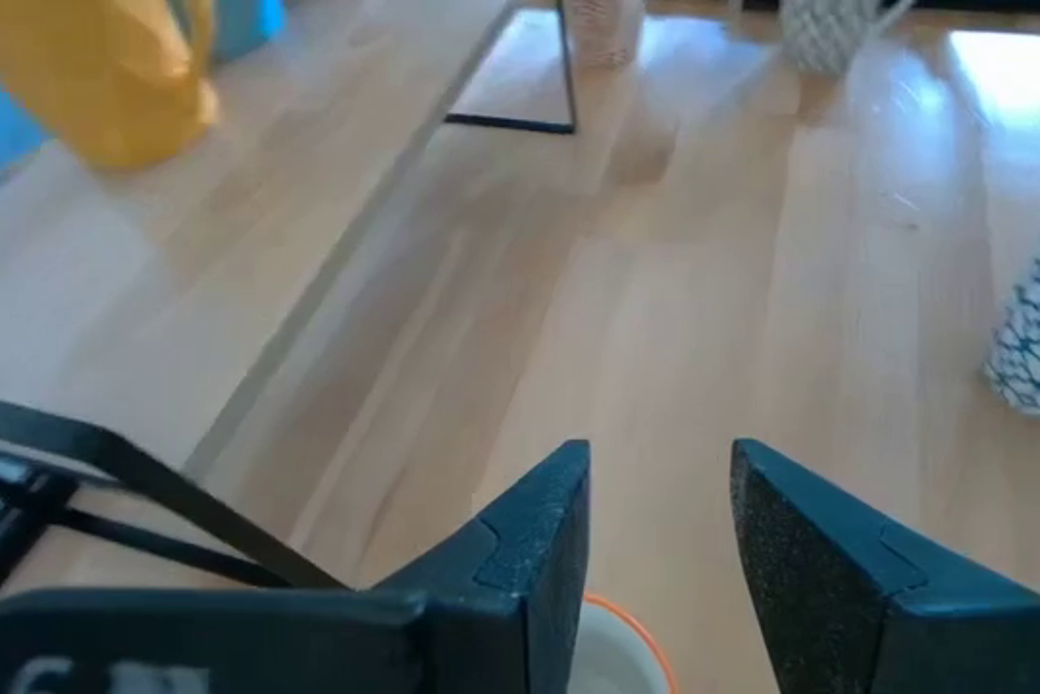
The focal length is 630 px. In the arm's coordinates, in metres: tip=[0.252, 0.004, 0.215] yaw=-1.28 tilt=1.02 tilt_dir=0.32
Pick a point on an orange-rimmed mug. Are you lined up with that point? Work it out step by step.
Orange-rimmed mug: at (619, 656)
Going straight down, the gripper lands at: (651, 644)
Error right in the image ~ -0.011 m
Error up in the image ~ 0.000 m
Image right, in the arm's axes = (cos(yaw), sin(yaw)) = (cos(-1.28), sin(-1.28)) = (0.287, -0.958)
Image up, in the arm's axes = (-sin(yaw), cos(yaw)) = (0.958, 0.287)
Move = error right * image right + error up * image up = -0.011 * (0.287, -0.958) + 0.000 * (0.958, 0.287) = (-0.003, 0.011) m
Goal = tip + move = (0.252, 0.004) + (-0.003, 0.011) = (0.249, 0.015) m
Distance to move = sqrt((-0.003)**2 + 0.011**2) = 0.011 m
Lined up (within 0.02 m)? 0.011 < 0.02, so yes
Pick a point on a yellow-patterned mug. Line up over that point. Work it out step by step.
Yellow-patterned mug: at (91, 58)
Going straight down, the gripper lands at: (651, 644)
Error right in the image ~ -0.228 m
Error up in the image ~ 0.210 m
Image right, in the arm's axes = (cos(yaw), sin(yaw)) = (cos(-1.28), sin(-1.28)) = (0.287, -0.958)
Image up, in the arm's axes = (-sin(yaw), cos(yaw)) = (0.958, 0.287)
Move = error right * image right + error up * image up = -0.228 * (0.287, -0.958) + 0.210 * (0.958, 0.287) = (0.136, 0.279) m
Goal = tip + move = (0.252, 0.004) + (0.136, 0.279) = (0.388, 0.283) m
Distance to move = sqrt(0.136**2 + 0.279**2) = 0.310 m
Lined up before the move (within 0.02 m)? 0.310 >= 0.02, so no
